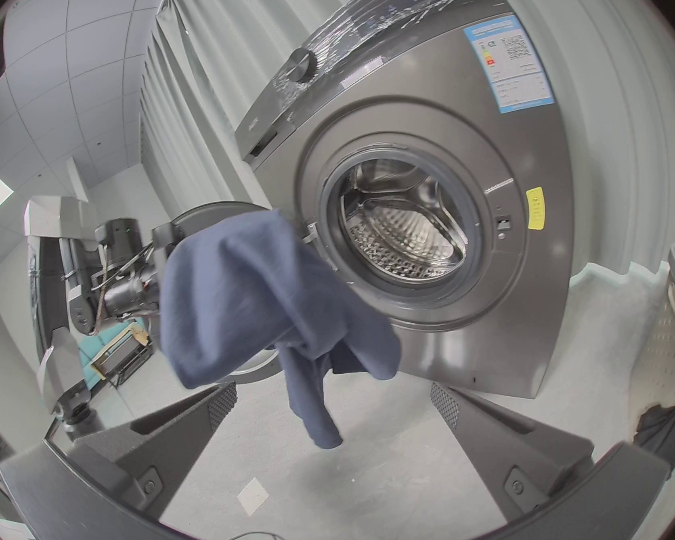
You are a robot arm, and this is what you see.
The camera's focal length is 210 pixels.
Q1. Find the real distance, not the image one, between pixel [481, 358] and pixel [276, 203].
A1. 60.7 cm.

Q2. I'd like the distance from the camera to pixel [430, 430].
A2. 42.8 cm.

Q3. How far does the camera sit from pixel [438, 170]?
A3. 26.2 cm.

